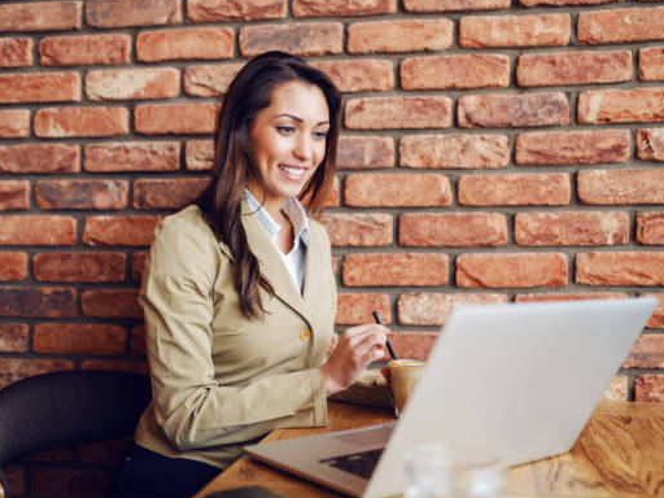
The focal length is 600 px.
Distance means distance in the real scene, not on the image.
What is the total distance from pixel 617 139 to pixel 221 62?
1011 millimetres

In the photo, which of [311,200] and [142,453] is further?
[311,200]

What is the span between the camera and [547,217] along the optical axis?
4.78ft

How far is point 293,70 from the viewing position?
140 cm

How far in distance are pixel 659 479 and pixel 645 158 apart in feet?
2.93

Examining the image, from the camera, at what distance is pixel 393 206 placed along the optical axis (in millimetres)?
1515

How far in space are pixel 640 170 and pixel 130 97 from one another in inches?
51.3

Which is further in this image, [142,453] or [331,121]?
[331,121]

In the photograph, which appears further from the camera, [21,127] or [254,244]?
[21,127]

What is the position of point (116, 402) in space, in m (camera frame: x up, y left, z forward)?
(-0.35, 0.50, 1.40)

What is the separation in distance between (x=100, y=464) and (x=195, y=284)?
2.37 feet

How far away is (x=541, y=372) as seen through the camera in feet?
2.19

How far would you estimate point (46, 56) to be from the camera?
1.64 metres

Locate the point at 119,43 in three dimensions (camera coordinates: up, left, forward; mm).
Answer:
(546, 563, 1606)

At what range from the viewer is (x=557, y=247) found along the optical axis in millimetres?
1455

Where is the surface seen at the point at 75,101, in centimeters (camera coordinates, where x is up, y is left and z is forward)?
(39, 69, 162)

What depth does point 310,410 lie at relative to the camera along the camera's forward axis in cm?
107

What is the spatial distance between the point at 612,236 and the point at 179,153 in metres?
1.11

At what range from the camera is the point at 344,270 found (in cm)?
154

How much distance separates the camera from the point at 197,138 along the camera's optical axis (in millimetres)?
1580

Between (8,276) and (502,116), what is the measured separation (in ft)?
4.47
